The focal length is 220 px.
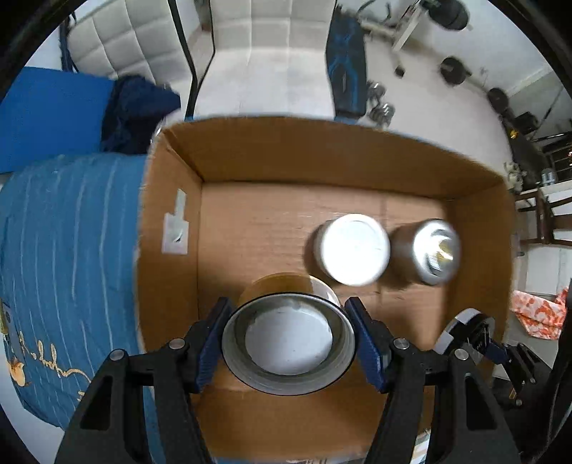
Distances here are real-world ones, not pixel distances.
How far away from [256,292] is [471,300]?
26.9 centimetres

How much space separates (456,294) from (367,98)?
1.050 metres

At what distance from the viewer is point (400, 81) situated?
1.051 meters

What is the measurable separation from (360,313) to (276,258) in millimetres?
134

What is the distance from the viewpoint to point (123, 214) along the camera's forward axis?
0.690 feet

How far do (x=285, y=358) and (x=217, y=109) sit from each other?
641mm

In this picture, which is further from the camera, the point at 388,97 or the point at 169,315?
the point at 388,97

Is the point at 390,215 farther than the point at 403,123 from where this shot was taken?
No

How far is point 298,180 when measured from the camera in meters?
0.219

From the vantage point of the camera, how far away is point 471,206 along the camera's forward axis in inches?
7.89

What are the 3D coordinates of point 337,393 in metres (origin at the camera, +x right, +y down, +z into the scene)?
(0.060, 0.182, 0.213)

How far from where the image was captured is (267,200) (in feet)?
0.731

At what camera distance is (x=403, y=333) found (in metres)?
0.235

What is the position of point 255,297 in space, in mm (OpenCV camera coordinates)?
(-14, 25, 95)

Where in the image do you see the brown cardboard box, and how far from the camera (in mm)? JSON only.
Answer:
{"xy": [171, 220], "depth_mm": 153}

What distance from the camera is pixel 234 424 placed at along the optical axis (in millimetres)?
156

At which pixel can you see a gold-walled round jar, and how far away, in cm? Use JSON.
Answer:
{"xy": [289, 338], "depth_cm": 9.7}

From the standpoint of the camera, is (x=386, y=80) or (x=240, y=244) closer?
(x=240, y=244)

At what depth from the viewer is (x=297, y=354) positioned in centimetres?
9.8
